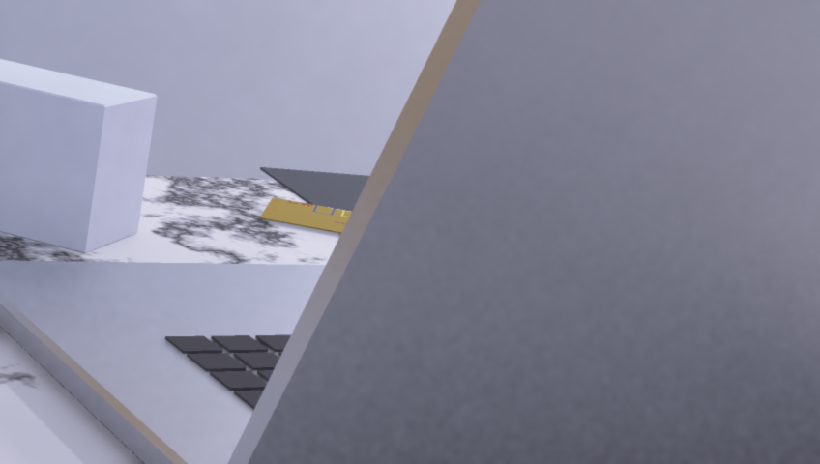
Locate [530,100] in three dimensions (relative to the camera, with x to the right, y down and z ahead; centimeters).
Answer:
(3.0, -3.3, 43.3)

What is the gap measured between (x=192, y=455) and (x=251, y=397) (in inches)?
2.42

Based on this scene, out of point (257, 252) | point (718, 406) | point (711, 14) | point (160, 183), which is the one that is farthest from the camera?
point (160, 183)

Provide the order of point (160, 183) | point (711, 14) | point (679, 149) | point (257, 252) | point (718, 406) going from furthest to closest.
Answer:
point (160, 183) > point (257, 252) > point (718, 406) > point (679, 149) > point (711, 14)

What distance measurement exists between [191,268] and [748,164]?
0.32 meters

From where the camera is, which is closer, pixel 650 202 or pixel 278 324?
pixel 650 202

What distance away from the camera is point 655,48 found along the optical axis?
0.44 meters

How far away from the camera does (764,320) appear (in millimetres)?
552

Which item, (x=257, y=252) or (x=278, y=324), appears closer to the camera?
(x=278, y=324)

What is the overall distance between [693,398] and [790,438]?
0.07m

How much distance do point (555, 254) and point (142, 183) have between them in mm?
388

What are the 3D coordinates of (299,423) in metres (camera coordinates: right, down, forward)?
(-0.031, 0.054, 0.488)

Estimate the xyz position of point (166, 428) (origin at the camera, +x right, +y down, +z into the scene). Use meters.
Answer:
(-0.077, 0.063, 0.552)

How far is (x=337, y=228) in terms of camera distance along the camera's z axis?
0.91m

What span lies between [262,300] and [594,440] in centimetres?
20.0

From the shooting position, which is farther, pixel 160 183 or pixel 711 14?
pixel 160 183

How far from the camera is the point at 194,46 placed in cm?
131.2

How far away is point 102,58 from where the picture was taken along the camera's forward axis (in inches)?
50.02

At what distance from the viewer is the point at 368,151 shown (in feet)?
4.71

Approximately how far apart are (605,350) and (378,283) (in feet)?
0.32

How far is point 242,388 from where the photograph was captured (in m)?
0.60

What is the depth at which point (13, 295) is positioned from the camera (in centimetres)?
66.2

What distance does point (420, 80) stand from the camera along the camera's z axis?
42.2 cm
